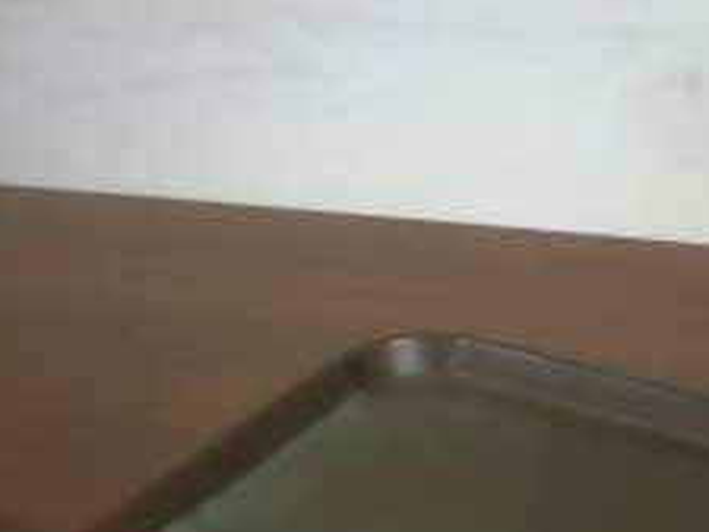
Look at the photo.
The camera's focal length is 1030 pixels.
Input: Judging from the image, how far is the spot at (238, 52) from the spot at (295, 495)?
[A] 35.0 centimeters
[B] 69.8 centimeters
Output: [A] 35.0 centimeters
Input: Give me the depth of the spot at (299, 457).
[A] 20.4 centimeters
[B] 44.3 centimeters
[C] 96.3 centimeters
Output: [B] 44.3 centimeters
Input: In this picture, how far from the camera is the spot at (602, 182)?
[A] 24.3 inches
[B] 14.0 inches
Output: [A] 24.3 inches
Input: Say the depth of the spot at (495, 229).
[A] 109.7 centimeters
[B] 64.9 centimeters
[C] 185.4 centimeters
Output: [B] 64.9 centimeters
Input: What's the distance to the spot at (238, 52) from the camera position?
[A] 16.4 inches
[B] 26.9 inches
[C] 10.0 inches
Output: [B] 26.9 inches
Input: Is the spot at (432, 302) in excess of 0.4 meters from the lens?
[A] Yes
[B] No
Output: [A] Yes
